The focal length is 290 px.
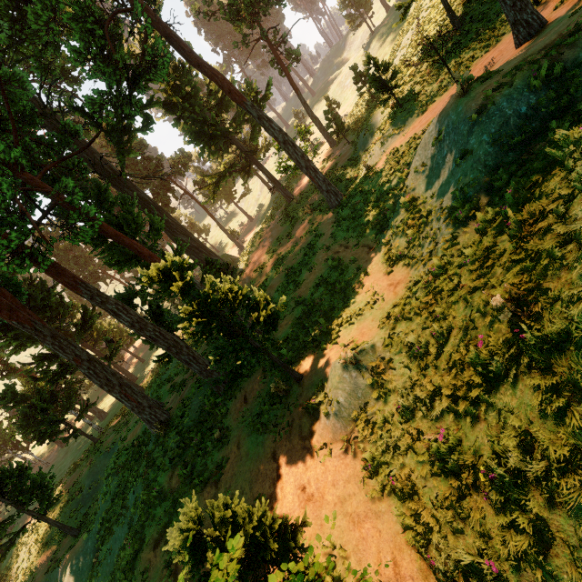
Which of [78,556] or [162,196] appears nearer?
[78,556]

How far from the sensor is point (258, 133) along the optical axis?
2877 centimetres

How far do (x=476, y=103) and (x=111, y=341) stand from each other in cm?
3004

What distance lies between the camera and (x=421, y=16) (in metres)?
23.5

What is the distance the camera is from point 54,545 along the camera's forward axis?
783 inches

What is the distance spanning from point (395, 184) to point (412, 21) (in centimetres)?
2135

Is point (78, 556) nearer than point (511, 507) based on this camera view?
No

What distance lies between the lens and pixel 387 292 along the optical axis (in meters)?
10.0

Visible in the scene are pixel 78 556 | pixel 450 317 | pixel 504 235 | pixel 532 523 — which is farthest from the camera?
pixel 78 556

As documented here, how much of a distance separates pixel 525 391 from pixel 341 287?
8.73 meters

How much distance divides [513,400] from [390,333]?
13.3 feet

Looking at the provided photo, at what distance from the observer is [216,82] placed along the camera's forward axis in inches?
692

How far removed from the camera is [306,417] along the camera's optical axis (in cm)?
901

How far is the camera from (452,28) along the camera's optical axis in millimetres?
17688

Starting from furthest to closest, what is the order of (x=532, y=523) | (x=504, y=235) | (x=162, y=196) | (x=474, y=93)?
(x=162, y=196) → (x=474, y=93) → (x=504, y=235) → (x=532, y=523)

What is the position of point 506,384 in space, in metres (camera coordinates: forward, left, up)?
(4.45, -3.29, -1.43)

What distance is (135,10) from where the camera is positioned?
14586 millimetres

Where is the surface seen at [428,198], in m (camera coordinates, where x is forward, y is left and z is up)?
(10.29, -4.87, 3.26)

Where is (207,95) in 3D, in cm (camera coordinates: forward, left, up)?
(2655, 759, 1779)

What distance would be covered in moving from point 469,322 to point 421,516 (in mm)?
3693

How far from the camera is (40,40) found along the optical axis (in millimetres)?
18125

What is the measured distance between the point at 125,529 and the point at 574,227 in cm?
2001

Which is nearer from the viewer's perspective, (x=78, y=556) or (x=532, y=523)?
(x=532, y=523)
